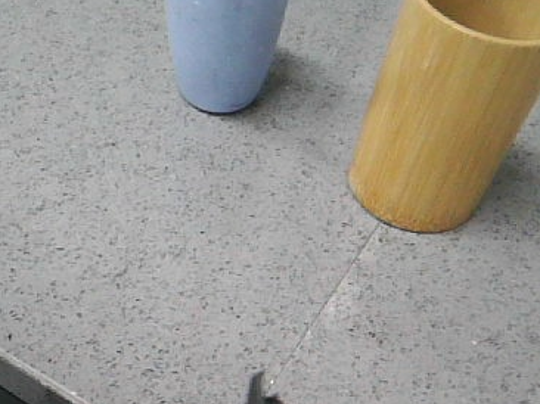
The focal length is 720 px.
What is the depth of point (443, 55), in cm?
33.8
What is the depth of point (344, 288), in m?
0.40
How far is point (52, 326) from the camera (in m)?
0.36
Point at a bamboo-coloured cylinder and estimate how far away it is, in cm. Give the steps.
Position in the image: (431, 115)
Edges: (387, 55), (519, 127)
Apparent size = √((519 − 387)² + (127 − 55)²) = 150 px
Actual size ≈ 7.6 cm
Distance from the camera = focal length × actual size ÷ apparent size = 720 × 7.6 ÷ 150 = 36.5 cm
